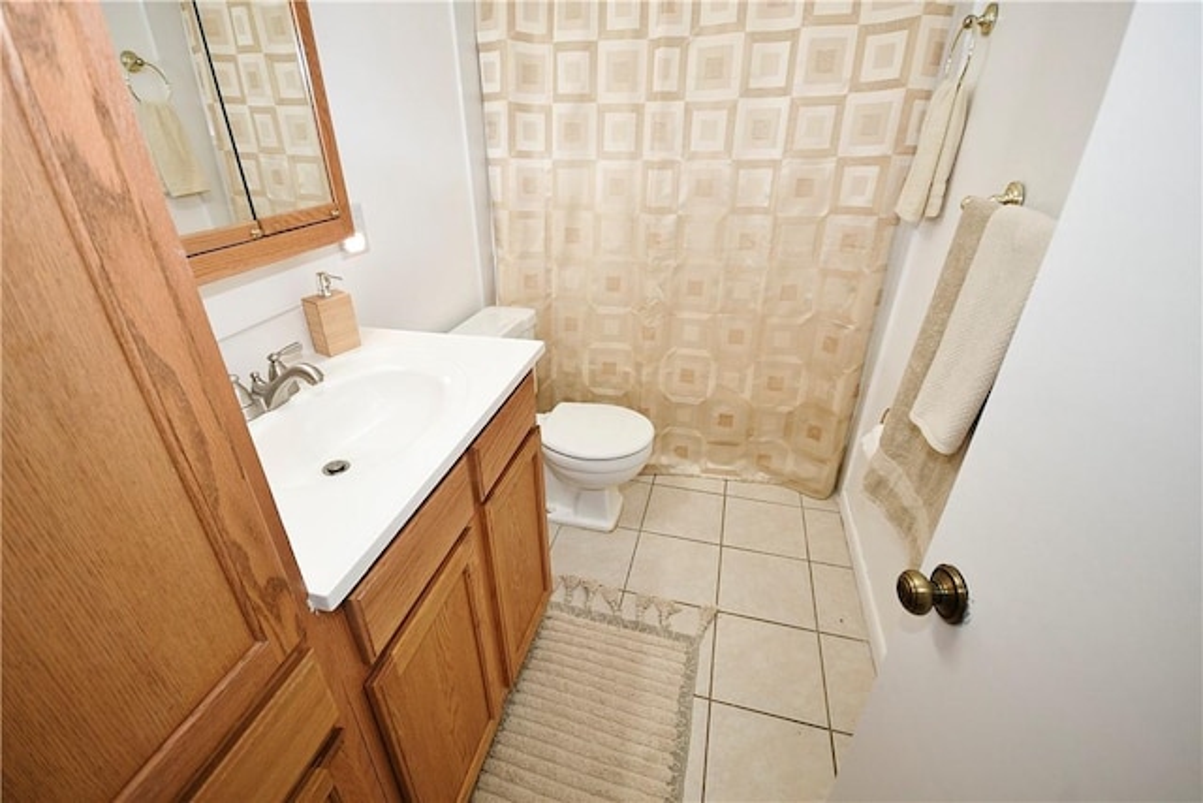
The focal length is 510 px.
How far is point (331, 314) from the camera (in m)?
1.190
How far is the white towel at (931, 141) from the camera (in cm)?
135.9
